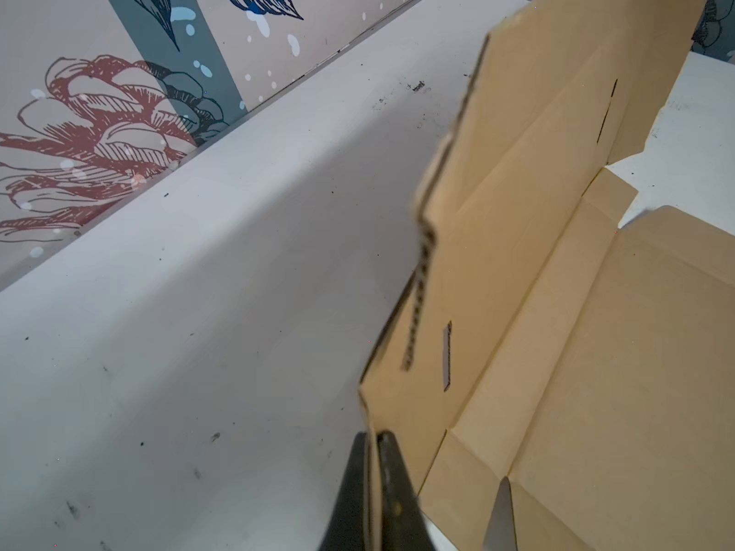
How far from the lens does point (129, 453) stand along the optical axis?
0.24 m

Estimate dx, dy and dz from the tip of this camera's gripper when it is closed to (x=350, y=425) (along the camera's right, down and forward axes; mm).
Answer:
(-14, 59, 144)

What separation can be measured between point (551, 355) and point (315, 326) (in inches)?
7.79

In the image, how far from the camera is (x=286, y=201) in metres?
0.35

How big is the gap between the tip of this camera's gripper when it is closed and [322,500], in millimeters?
161

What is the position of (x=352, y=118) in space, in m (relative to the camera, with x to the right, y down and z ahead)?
(-0.019, -0.197, 0.411)

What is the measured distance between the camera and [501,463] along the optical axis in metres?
0.21

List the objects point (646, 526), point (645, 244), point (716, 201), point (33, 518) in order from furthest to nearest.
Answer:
point (716, 201)
point (645, 244)
point (33, 518)
point (646, 526)

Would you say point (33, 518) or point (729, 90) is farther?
point (729, 90)

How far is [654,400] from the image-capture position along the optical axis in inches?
9.07

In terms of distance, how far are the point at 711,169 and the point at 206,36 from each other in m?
0.62

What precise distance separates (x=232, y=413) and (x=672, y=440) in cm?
32.4

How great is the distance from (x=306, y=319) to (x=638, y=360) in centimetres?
27.5

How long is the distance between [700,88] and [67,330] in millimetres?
814

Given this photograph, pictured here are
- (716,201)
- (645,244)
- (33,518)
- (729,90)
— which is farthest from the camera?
(729,90)

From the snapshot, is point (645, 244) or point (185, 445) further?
point (645, 244)

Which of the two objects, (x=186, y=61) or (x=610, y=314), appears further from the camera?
(x=186, y=61)

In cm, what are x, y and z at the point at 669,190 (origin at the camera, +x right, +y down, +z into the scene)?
(34.1, -9.0, 34.1)

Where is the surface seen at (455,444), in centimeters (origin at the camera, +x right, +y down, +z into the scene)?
(6.1, 11.0, 21.8)

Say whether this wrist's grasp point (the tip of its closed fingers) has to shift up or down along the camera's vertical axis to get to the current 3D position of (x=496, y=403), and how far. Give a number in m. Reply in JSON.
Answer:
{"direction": "down", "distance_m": 0.040}

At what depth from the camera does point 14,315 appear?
29.1cm

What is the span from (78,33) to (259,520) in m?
0.42

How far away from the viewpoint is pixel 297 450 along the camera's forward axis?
0.768ft

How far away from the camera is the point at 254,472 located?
0.749 feet

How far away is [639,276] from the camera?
276 millimetres

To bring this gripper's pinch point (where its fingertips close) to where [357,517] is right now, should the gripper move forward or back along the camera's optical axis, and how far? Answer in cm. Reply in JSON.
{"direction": "back", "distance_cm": 3.1}

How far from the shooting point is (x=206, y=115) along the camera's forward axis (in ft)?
1.36
